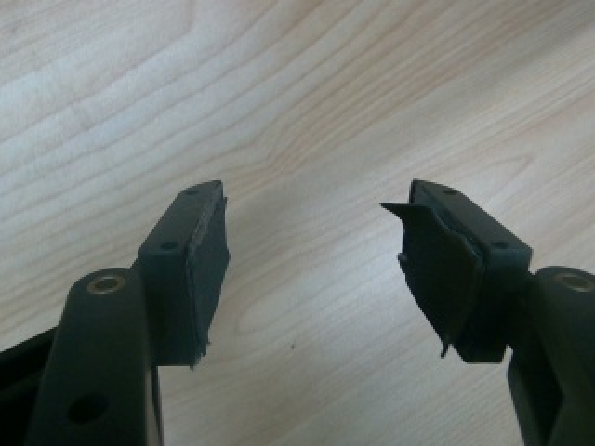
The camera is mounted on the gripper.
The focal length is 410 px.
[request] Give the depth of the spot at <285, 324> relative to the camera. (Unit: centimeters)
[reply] Somewhere near 16.8 centimeters.
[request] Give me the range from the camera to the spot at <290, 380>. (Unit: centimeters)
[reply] I'd estimate 16.7 centimeters.
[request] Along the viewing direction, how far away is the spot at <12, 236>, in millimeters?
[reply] Estimated at 155 millimeters.
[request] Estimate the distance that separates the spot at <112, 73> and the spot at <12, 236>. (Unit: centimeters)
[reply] 7.6 centimeters
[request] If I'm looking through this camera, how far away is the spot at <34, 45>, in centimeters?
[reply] The spot at <34, 45> sits about 15.9 centimeters away.
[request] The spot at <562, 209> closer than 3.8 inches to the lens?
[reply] no
